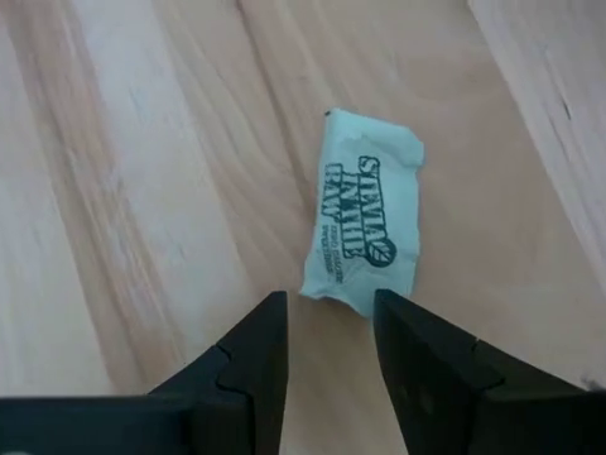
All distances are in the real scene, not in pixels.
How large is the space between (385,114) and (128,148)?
3.17 inches

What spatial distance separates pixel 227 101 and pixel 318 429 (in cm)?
10.1

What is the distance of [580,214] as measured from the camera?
12.4 cm

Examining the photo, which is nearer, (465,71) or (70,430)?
(70,430)

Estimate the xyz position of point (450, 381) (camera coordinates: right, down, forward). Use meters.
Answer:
(0.024, 0.025, 0.066)

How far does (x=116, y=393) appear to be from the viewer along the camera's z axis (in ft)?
0.371

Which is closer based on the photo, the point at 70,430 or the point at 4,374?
the point at 70,430

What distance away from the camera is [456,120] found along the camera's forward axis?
129 millimetres

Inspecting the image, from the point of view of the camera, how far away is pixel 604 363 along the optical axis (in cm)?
11.7

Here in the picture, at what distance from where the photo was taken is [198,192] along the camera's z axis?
123 millimetres

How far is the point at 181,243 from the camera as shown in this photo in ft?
0.395

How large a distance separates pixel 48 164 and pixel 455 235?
12.6 cm

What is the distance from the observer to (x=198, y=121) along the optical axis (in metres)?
0.126

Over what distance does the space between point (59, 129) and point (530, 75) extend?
14.9 centimetres

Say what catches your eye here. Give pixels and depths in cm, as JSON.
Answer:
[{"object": "pale green Stevia sachet", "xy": [364, 229], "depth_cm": 12.0}]

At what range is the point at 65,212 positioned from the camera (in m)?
0.121

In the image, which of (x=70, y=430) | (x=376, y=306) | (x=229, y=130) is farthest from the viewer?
(x=229, y=130)

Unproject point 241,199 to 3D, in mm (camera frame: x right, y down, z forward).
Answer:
(-19, -9, 124)
